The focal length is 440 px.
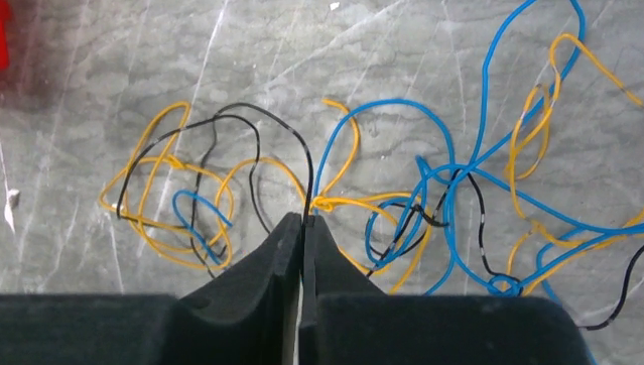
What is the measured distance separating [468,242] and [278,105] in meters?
0.114

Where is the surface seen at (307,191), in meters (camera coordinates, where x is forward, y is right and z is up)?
(0.224, -0.007, -0.004)

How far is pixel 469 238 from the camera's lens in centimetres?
21.1

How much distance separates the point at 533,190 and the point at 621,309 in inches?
2.75

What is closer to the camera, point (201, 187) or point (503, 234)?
point (503, 234)

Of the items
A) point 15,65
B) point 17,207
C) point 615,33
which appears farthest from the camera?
point 17,207

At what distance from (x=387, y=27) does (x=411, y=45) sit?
13 mm

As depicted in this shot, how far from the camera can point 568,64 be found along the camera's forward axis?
0.179 m

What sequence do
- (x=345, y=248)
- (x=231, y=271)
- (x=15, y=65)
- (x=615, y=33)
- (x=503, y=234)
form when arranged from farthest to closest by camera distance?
(x=15, y=65)
(x=345, y=248)
(x=503, y=234)
(x=615, y=33)
(x=231, y=271)

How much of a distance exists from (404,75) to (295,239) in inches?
4.46

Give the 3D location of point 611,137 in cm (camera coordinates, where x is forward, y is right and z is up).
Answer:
(18.3, 12.2, 1.9)

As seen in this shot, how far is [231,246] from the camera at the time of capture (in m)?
0.247

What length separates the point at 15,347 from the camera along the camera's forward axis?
0.102 feet

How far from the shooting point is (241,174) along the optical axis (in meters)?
0.233

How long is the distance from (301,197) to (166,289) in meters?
0.111

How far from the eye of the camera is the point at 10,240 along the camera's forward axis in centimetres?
29.2

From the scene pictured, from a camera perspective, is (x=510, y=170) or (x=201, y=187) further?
(x=201, y=187)

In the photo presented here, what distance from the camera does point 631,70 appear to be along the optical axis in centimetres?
17.4

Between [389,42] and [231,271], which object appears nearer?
[231,271]

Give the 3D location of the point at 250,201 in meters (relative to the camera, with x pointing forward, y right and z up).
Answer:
(0.236, -0.039, -0.010)

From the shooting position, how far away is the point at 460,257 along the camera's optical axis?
0.705ft

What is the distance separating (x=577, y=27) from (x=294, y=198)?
0.148m

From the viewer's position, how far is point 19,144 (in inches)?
10.49
